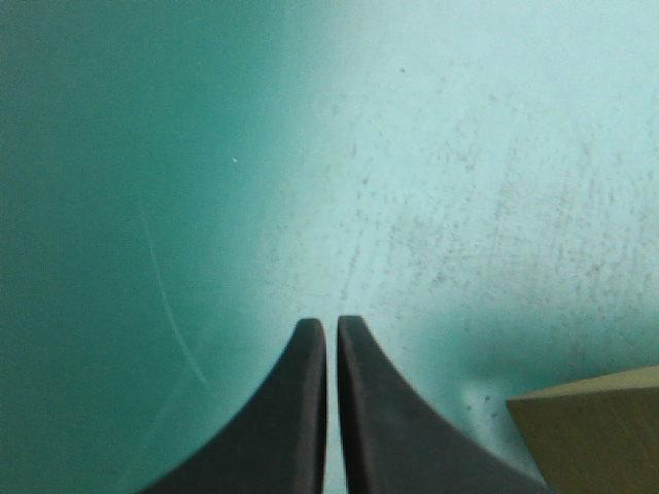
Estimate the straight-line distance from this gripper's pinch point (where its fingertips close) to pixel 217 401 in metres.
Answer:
0.192

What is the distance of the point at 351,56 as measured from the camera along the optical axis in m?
0.344

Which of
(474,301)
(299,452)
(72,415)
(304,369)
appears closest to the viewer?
(299,452)

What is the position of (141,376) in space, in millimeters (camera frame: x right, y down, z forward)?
(-101, 85, 283)

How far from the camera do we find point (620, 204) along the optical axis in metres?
0.364

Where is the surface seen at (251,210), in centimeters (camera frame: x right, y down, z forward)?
(-4.5, -0.7, 31.2)

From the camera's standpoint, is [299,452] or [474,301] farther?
[474,301]

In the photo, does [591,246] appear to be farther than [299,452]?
Yes

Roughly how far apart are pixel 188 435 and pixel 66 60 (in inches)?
9.10

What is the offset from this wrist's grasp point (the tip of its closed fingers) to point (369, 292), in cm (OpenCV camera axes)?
(2.6, 1.3, 19.7)

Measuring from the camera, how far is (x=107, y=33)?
316 millimetres

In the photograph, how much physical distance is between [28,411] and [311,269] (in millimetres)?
168

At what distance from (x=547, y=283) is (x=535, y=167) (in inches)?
3.17

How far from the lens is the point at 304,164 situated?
0.324 metres

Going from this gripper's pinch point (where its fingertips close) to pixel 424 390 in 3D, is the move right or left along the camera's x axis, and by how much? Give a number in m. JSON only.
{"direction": "right", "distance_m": 0.059}

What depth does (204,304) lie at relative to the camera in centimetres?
29.6

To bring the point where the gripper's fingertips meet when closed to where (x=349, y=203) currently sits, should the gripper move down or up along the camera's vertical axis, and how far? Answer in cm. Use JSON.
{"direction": "up", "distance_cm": 4.3}

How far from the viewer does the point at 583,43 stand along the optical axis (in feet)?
1.252

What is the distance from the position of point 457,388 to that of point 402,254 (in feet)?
0.293

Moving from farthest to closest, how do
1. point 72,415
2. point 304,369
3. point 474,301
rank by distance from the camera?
point 474,301
point 72,415
point 304,369

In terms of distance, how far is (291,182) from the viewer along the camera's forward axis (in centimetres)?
32.0

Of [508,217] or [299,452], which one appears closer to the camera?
[299,452]

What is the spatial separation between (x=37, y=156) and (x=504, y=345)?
30.5 centimetres

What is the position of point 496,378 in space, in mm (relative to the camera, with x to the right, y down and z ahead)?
(108, 99, 324)

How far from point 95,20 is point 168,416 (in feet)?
0.790

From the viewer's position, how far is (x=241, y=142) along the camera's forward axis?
319mm

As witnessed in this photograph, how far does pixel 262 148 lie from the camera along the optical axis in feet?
1.052
